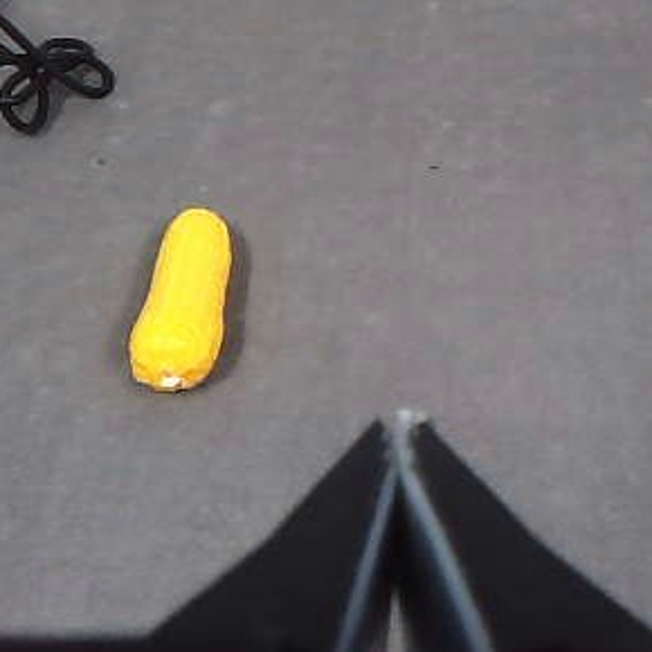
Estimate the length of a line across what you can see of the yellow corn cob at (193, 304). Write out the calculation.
True span: about 4.4 cm
Opposite edges: (148, 289), (227, 315)
Span in the image = sqrt((227 - 148)^2 + (315 - 289)^2) = 83 px
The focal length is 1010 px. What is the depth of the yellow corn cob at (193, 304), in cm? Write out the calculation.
Depth = focal length * true span / span in the image = 1010 * 4.4 / 83 = 53.5 cm
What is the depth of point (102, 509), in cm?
48.4
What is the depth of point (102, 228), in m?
0.625
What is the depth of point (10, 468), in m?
0.499
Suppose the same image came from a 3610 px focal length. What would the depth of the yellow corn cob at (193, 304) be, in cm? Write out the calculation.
Depth = focal length * true span / span in the image = 3610 * 4.4 / 83 = 191.4 cm
